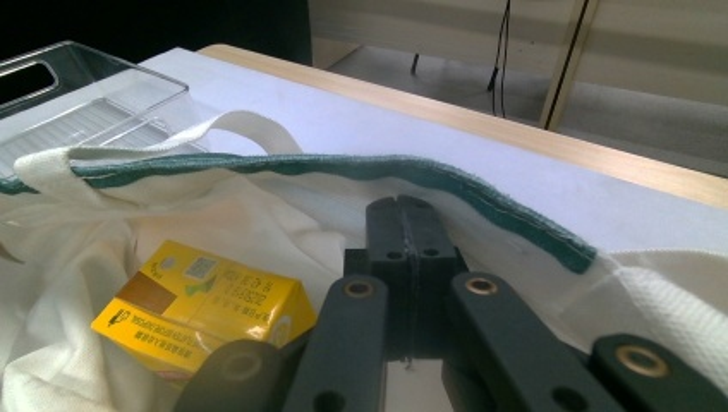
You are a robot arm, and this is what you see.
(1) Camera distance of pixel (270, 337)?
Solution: Estimated at 117 millimeters.
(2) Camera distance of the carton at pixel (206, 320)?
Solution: Estimated at 121 millimeters.
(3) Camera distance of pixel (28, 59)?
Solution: Estimated at 422 millimeters.
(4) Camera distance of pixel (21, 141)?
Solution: Estimated at 413 millimeters.
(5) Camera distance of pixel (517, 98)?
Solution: Estimated at 1640 millimeters.
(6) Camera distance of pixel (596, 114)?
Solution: Estimated at 1510 millimeters.
